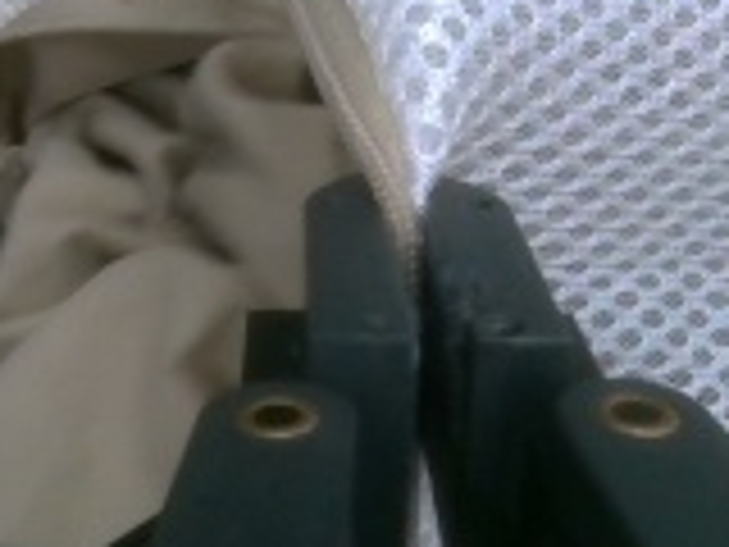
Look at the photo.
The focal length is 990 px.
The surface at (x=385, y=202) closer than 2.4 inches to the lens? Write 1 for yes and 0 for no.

0

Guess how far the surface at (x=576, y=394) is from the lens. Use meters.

Roughly 0.075 meters

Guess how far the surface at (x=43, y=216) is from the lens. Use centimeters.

Roughly 18.8 centimeters

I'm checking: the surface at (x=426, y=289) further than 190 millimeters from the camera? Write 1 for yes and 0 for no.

0

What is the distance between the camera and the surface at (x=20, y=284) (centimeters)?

Roughly 18.5 centimeters

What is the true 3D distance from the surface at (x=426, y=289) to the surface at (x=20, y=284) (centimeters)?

Roughly 11.7 centimeters

